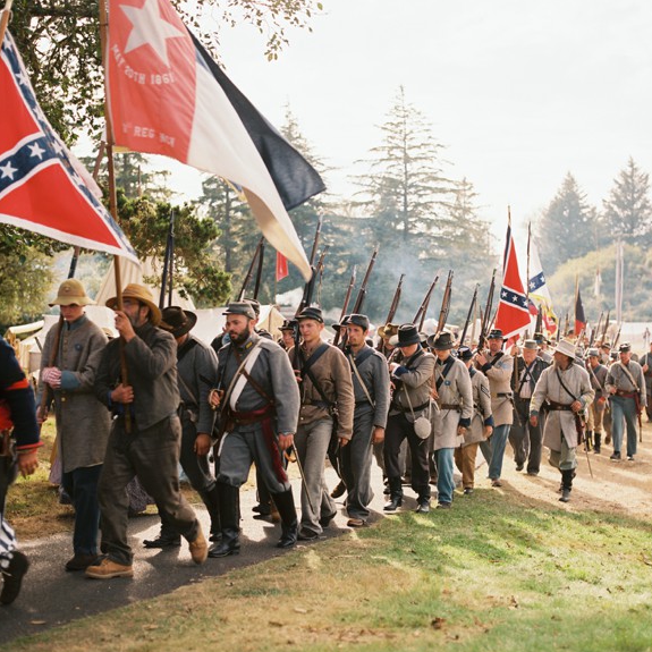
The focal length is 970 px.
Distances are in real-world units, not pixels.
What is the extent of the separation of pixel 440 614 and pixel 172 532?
2965mm

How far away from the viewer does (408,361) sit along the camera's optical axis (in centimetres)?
1105

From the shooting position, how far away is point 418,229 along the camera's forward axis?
68.4 m

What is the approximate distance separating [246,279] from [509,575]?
6.28 metres

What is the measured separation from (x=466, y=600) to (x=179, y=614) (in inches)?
77.3

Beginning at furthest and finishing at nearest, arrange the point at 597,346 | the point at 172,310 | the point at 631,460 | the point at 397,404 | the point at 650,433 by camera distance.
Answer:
the point at 597,346
the point at 650,433
the point at 631,460
the point at 397,404
the point at 172,310

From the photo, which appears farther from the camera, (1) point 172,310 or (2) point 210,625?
(1) point 172,310

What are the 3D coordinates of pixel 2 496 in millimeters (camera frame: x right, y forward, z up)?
(-1943, 5814, -1023)

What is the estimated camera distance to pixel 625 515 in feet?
38.3

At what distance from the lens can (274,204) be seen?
659 centimetres

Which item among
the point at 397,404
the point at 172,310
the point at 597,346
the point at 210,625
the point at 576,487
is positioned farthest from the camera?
the point at 597,346

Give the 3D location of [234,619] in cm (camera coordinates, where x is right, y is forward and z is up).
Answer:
(-55, 576, -175)

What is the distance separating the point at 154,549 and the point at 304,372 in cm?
223

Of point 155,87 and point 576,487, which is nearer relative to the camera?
point 155,87

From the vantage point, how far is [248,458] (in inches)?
321

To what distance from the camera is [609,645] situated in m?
5.49

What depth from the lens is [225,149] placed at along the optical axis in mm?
6536

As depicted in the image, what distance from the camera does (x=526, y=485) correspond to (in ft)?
44.9

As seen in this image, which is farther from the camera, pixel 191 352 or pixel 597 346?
pixel 597 346

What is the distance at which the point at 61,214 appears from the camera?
19.4ft

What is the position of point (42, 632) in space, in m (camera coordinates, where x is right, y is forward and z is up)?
(-1.63, 5.55, -1.76)

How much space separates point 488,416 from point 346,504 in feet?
10.7

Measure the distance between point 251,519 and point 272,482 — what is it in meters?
1.94
